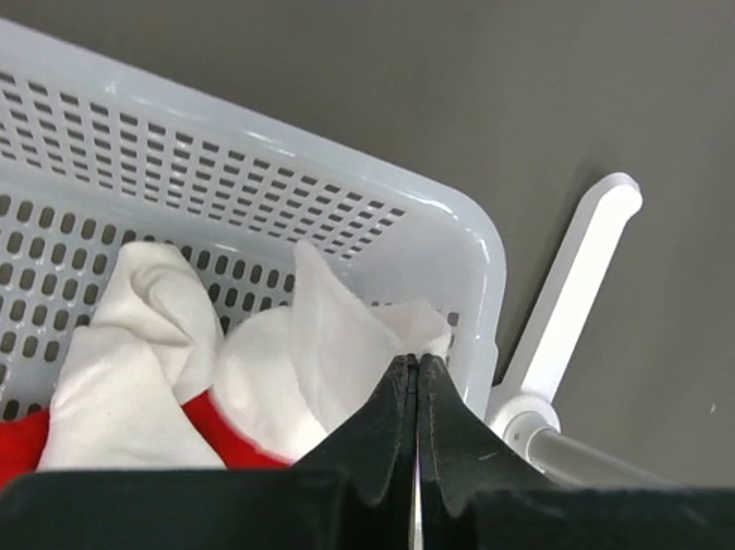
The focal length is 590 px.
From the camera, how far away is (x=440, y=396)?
0.364 feet

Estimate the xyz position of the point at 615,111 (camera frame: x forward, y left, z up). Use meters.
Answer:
(0.420, -0.182, 0.120)

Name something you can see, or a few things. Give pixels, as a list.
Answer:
- white sock (320,361)

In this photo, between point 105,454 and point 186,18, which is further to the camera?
point 186,18

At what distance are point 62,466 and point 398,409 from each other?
0.727 ft

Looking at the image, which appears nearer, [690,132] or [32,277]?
[32,277]

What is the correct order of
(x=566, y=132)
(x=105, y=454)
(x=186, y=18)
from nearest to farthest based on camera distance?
(x=105, y=454)
(x=186, y=18)
(x=566, y=132)

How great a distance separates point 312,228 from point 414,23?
16.7cm

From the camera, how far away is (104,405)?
0.274 m

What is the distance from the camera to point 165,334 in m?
0.293

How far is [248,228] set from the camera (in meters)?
0.315

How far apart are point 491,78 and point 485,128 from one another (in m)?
0.034

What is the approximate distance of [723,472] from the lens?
17.26 inches

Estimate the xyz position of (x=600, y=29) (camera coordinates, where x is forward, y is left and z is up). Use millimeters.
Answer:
(419, -170, 180)

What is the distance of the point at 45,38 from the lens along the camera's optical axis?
213mm

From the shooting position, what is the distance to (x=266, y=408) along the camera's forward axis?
0.957ft

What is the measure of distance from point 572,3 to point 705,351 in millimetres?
282

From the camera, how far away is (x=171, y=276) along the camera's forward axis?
0.986 feet
